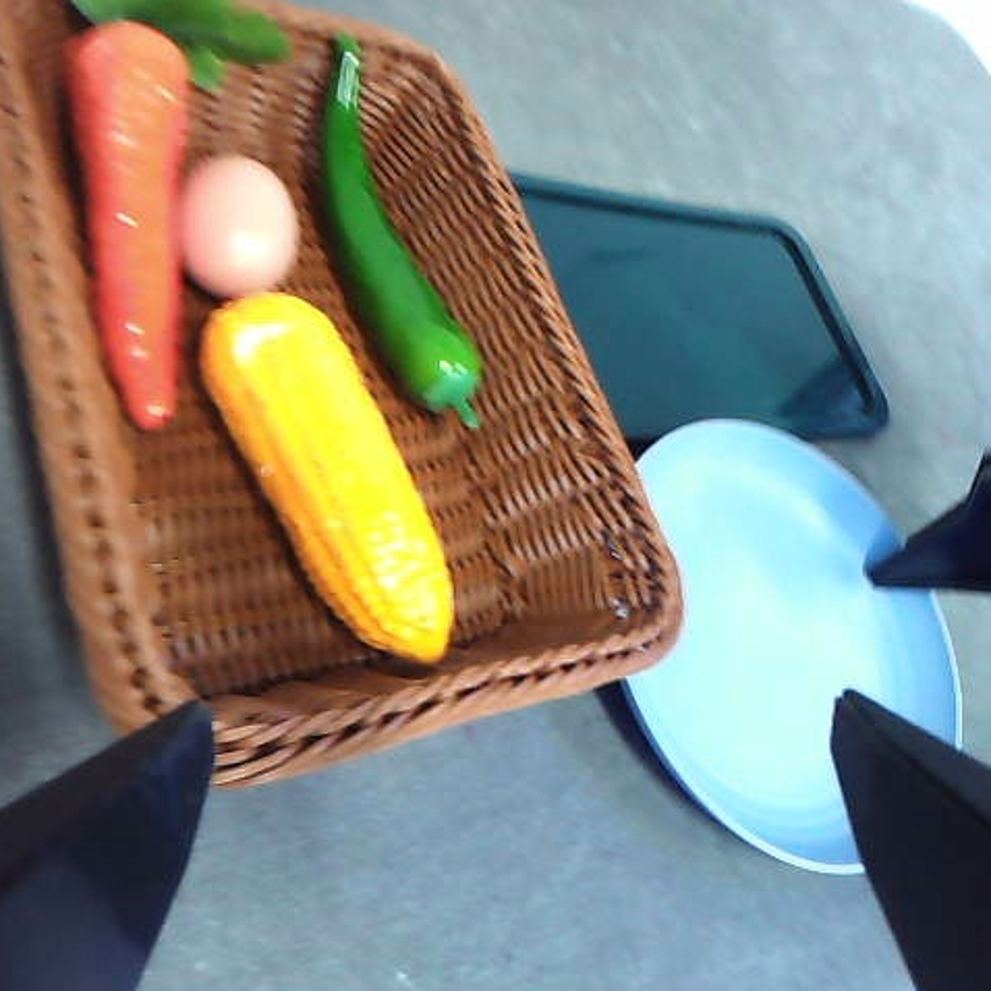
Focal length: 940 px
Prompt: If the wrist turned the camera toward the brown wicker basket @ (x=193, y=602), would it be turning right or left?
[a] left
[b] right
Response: a

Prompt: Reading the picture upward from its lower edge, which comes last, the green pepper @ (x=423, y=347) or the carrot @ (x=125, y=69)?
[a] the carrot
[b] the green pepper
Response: a

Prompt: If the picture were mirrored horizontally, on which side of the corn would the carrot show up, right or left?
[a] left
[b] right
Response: b

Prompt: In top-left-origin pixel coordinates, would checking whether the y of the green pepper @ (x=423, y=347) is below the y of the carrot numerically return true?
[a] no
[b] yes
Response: a

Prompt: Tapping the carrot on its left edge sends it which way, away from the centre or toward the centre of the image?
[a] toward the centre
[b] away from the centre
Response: a

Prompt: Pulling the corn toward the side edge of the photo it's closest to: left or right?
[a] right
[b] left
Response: b

